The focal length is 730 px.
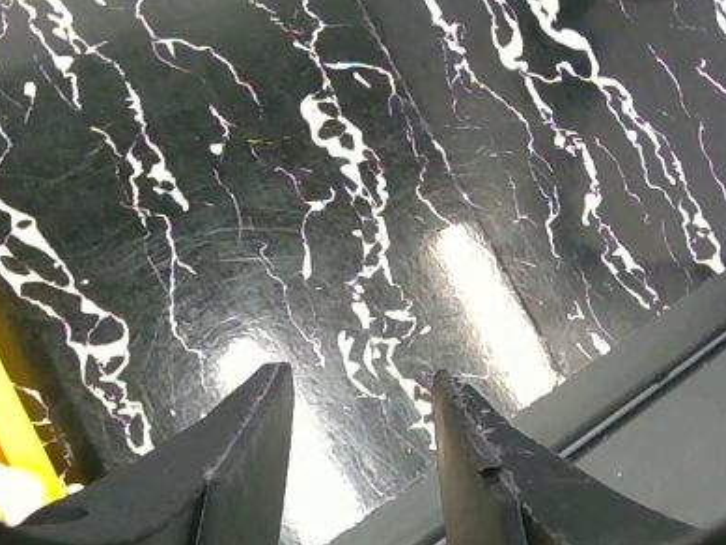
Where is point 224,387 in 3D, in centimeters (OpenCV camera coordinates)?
(-6.6, 5.5, 34.6)

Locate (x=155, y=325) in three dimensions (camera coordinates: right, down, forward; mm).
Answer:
(-97, 25, 342)

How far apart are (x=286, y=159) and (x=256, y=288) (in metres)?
0.070

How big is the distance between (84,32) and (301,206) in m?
0.135

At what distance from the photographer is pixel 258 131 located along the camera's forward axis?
0.377 metres

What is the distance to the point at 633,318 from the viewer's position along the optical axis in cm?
42.7

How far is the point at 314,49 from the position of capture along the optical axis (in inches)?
15.61

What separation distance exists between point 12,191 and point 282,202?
0.126 metres

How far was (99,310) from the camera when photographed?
13.21 inches

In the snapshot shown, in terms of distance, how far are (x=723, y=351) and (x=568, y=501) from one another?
0.415 m

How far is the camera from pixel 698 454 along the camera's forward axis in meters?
0.417

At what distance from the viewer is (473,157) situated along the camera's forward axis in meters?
0.414

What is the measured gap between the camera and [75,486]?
31.8 cm

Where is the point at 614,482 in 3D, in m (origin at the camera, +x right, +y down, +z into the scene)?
(0.140, 0.116, 0.398)

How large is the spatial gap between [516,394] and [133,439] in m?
0.198

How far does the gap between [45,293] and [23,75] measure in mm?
106

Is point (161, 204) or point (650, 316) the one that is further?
point (650, 316)

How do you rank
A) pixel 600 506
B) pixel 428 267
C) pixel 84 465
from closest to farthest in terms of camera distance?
pixel 600 506 → pixel 84 465 → pixel 428 267

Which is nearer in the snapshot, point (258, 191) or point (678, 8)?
point (258, 191)

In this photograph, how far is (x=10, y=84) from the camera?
0.343 meters

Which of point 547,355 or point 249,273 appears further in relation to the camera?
point 547,355

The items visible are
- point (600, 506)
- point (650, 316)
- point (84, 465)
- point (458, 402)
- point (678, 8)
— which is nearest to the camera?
point (600, 506)

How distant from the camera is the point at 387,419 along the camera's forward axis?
0.368 m
